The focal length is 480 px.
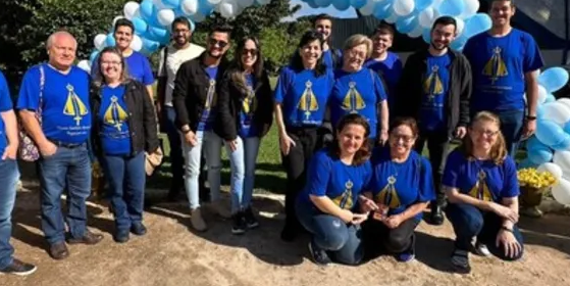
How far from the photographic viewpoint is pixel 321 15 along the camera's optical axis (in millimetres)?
4792

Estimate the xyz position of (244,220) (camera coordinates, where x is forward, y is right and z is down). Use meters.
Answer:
(4.58, -0.40, 0.72)

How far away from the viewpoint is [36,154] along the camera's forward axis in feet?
12.3

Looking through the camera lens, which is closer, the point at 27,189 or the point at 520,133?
the point at 520,133

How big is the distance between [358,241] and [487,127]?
134 cm

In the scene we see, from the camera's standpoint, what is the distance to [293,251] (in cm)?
420

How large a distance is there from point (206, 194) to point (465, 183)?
2774 mm

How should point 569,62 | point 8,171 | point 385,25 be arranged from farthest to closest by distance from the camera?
point 569,62, point 385,25, point 8,171

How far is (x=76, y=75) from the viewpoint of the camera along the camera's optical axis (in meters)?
3.70

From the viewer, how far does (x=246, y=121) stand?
428 cm

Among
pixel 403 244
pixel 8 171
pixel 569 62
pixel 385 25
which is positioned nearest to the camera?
pixel 8 171

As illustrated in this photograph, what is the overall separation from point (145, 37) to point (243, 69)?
84.3 inches

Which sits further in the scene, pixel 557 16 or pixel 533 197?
pixel 557 16

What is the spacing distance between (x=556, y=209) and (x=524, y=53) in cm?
196

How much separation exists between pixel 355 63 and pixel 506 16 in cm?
141

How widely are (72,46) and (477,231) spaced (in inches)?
137

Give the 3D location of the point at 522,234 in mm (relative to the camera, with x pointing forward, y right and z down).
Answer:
(4716, 2182, 835)

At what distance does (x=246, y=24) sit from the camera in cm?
1718

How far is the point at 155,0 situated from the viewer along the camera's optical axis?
5.63m

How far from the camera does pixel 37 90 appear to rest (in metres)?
3.56

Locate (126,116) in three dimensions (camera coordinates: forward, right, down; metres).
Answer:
(3.96, -1.35, -0.22)

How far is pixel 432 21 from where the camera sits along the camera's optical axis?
5.24 m

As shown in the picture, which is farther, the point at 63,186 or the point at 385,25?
the point at 385,25
